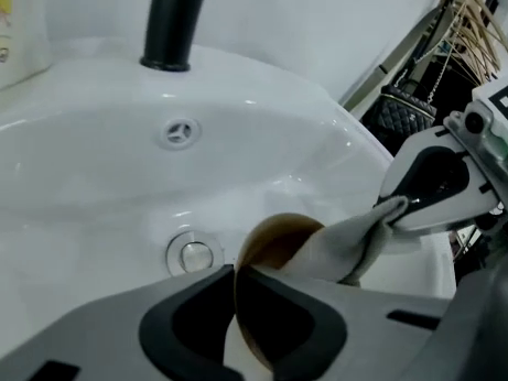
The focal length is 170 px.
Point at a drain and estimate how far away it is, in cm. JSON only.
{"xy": [192, 251], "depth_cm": 16.3}
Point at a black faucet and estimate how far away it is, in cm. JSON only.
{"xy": [163, 51], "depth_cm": 10.4}
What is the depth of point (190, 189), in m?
0.17
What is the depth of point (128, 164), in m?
0.11
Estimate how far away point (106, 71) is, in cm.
9.2
